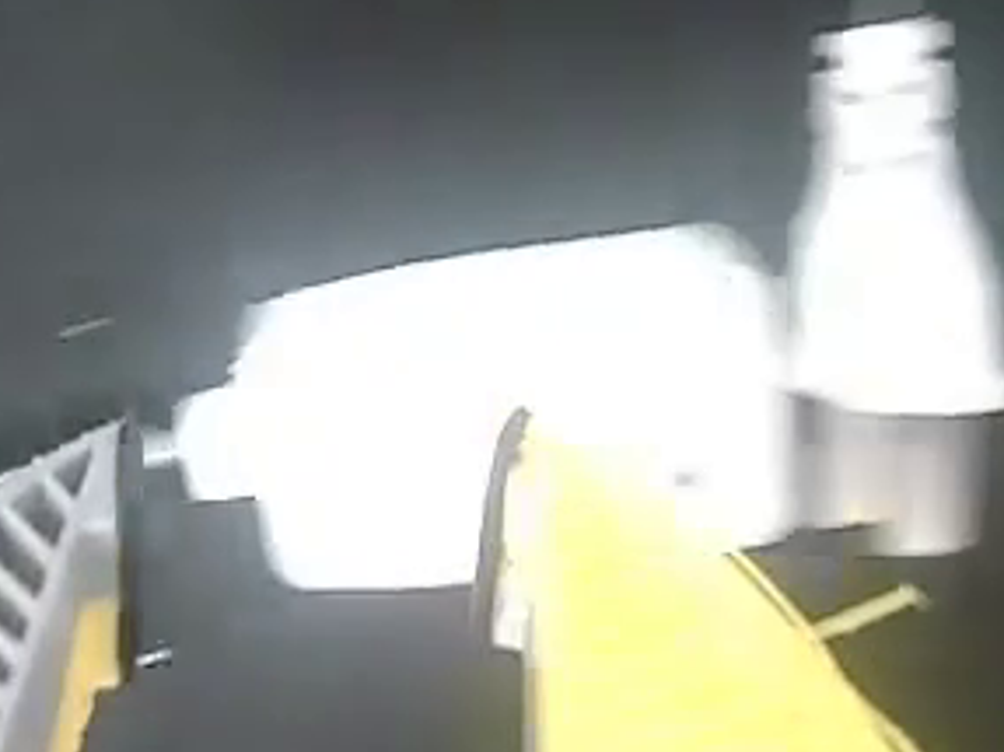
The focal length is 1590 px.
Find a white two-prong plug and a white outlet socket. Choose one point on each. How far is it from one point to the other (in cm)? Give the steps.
White two-prong plug: at (897, 309), depth ~ 16.7 cm
White outlet socket: at (442, 400), depth ~ 15.6 cm
Offset across the image ~ 4.9 cm
Depth offset = 16.7 - 15.6 = 1.1 cm
Total distance = sqrt(offset across the image**2 + depth offset**2) = sqrt(4.9**2 + 1.1**2) = 5.0 cm
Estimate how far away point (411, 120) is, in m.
0.167
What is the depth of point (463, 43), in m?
0.166
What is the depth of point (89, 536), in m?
0.110
